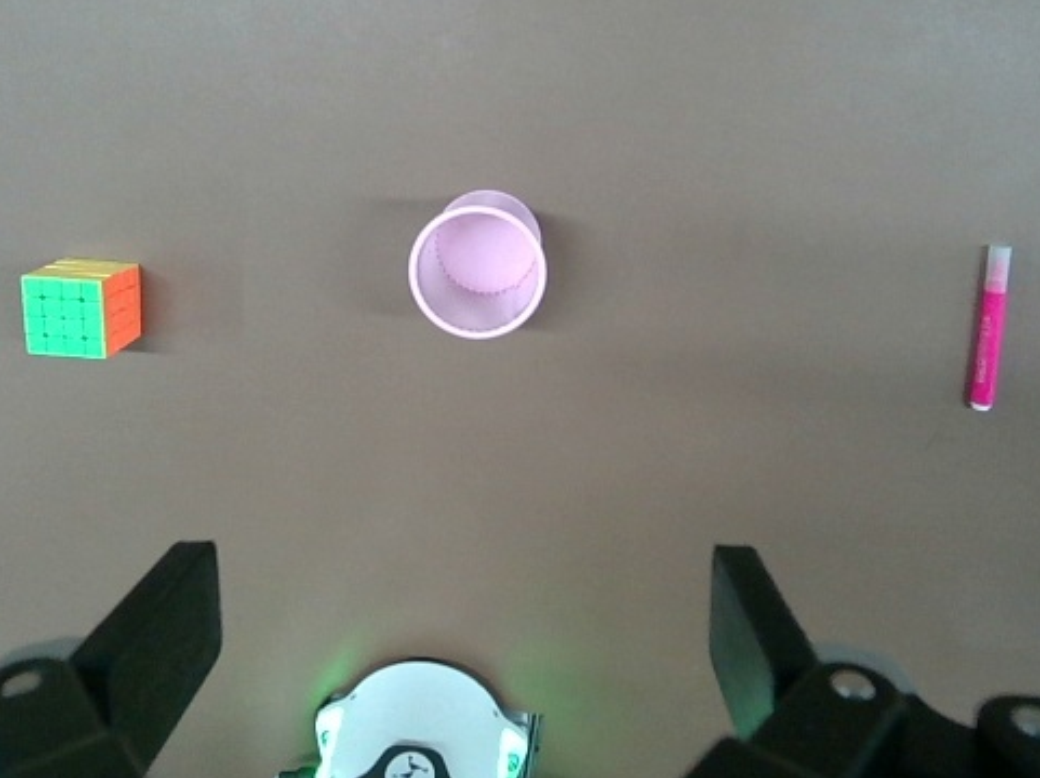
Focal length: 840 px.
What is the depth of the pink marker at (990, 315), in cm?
65.9
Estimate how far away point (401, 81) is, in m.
0.62
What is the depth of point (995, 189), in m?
0.62
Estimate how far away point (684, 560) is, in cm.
70.3
